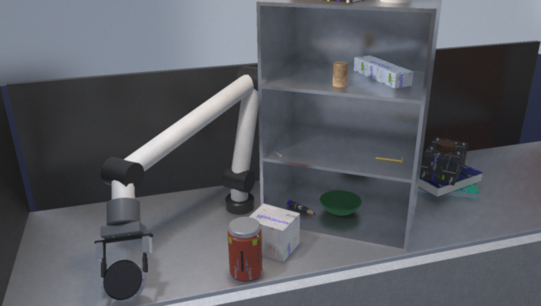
**Can you estimate how far the cylinder located at <340, 74> is from the box located at <277, 231>, in metres? Answer in a sentence.**
The vector from the box located at <277, 231> to the cylinder located at <340, 74> has a length of 0.41 m.

**What's the distance from my viewpoint to the cylinder located at <340, 74>, in metres? Answer in a sentence.**
The depth of the cylinder located at <340, 74> is 1.21 m.

**What's the camera's distance to the point at <303, 186>, in metres? Answer in a sentence.**
The depth of the point at <303, 186> is 1.61 m.

**closest to cam between the point at <251, 130> and the box located at <277, 231>? Answer in a sentence.**
Checking the point at <251, 130> against the box located at <277, 231>, the one with less depth is the box located at <277, 231>.

